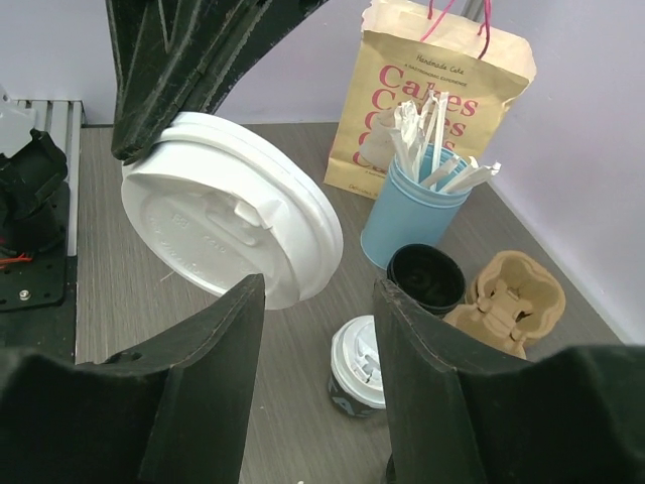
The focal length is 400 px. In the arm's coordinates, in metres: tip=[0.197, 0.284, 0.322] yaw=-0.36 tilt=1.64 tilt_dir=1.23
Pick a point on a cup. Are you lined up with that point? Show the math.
Cup: at (355, 387)
Going straight down, the gripper lands at: (316, 289)
Gap right in the image ≈ 0.077 m
Gap up in the image ≈ 0.057 m, ignoring height (the point only appears below the landing spot because of the viewpoint)
Image right, in the arm's axes = (cos(yaw), sin(yaw)) = (cos(-0.36), sin(-0.36)) = (0.936, -0.352)
Image up, in the arm's axes = (-sin(yaw), cos(yaw)) = (0.352, 0.936)
Move = gap right × image right + gap up × image up = 0.077 × (0.936, -0.352) + 0.057 × (0.352, 0.936) = (0.092, 0.026) m
New position = tip + move = (0.197, 0.284) + (0.092, 0.026) = (0.289, 0.310) m
Distance to move = √(0.092² + 0.026²) = 0.096 m
Lined up (within 0.02 m)? 0.096 ≥ 0.02, so no
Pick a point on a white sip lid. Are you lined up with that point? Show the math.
White sip lid: at (220, 204)
Going straight down, the gripper lands at: (316, 289)
Gap right in the image ≈ -0.038 m
Gap up in the image ≈ 0.008 m
Image right, in the arm's axes = (cos(yaw), sin(yaw)) = (cos(-0.36), sin(-0.36)) = (0.936, -0.352)
Image up, in the arm's axes = (-sin(yaw), cos(yaw)) = (0.352, 0.936)
Move = gap right × image right + gap up × image up = -0.038 × (0.936, -0.352) + 0.008 × (0.352, 0.936) = (-0.033, 0.021) m
New position = tip + move = (0.197, 0.284) + (-0.033, 0.021) = (0.164, 0.305) m
Distance to move = √((-0.033)² + 0.021²) = 0.039 m
Lined up (within 0.02 m)? 0.039 ≥ 0.02, so no
